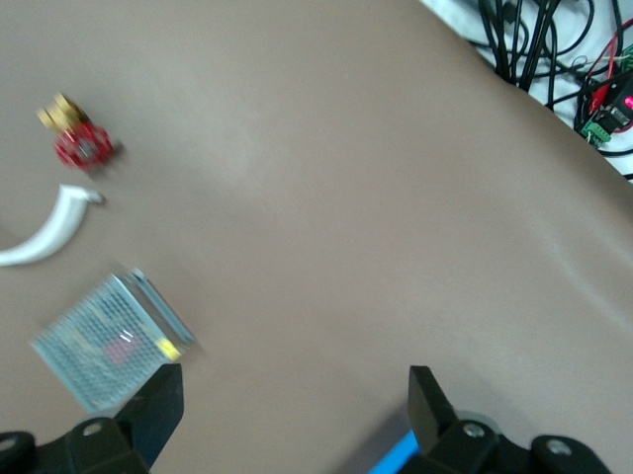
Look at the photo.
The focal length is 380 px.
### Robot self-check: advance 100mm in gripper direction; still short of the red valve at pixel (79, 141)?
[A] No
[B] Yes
B

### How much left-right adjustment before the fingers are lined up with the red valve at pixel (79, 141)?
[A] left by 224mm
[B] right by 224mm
A

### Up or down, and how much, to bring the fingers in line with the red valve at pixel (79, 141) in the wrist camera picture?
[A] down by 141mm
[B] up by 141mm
B

